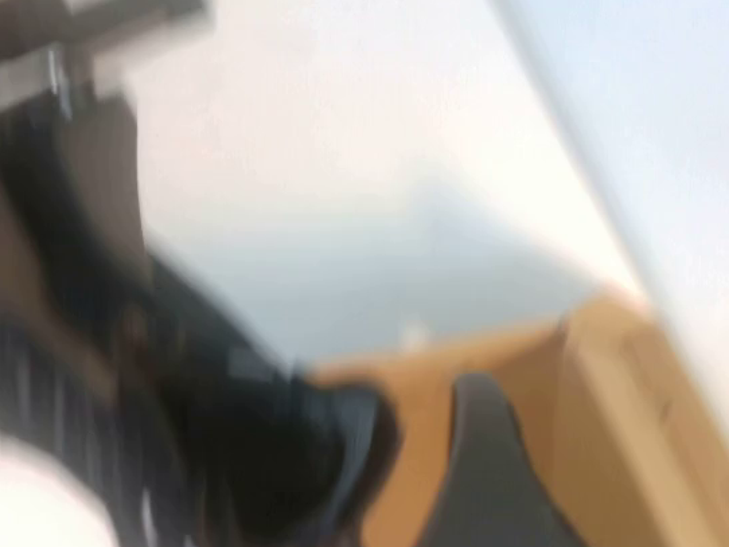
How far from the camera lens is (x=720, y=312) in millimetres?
702

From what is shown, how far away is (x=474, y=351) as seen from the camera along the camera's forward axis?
0.483 meters

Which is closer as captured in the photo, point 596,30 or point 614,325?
point 614,325

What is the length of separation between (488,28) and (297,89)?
22.8cm

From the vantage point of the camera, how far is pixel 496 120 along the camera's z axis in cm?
72.9

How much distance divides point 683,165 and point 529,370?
0.970ft

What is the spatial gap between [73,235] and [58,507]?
33.2cm

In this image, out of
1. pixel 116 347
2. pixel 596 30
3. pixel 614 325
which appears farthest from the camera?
pixel 596 30

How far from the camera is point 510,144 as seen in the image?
720 mm

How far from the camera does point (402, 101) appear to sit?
2.281 feet

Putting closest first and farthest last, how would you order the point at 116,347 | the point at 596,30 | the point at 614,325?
1. the point at 116,347
2. the point at 614,325
3. the point at 596,30

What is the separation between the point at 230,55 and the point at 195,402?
0.491m

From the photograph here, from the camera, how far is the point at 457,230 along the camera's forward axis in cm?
65.2

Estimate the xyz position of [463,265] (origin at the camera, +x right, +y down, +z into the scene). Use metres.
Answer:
(0.078, -0.006, 0.639)

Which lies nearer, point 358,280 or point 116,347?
point 116,347

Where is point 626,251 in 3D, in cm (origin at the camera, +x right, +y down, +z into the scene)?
(22.4, -1.8, 71.0)

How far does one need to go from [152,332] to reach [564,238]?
1.790 ft

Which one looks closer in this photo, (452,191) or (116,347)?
(116,347)

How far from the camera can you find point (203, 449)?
206 millimetres

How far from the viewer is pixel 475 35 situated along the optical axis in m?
0.770

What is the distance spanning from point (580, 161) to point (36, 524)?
53.5 cm

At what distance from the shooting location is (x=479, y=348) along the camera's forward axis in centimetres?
48.5

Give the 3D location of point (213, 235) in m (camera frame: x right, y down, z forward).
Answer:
(-0.107, -0.027, 0.567)
